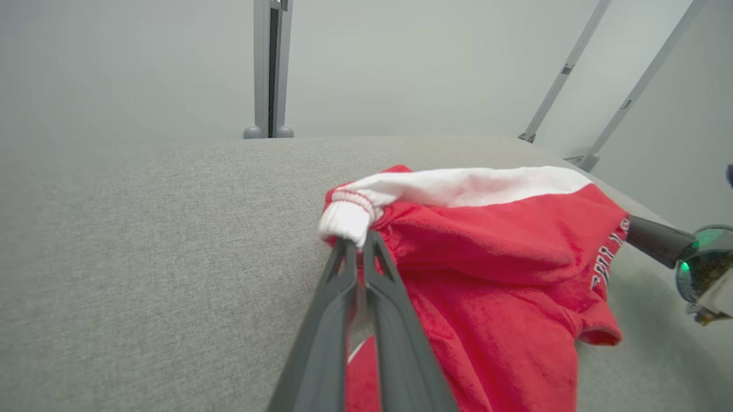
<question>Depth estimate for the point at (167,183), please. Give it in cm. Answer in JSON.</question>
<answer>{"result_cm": 22.7}</answer>
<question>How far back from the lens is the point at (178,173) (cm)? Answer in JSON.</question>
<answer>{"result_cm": 24.5}</answer>
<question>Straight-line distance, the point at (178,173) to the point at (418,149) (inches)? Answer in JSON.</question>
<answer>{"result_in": 11.5}</answer>
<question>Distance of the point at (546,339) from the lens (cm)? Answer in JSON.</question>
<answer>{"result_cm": 14.2}</answer>
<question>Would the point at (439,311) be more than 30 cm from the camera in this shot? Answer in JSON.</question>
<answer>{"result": false}</answer>
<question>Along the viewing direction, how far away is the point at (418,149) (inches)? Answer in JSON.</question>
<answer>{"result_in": 15.8}</answer>
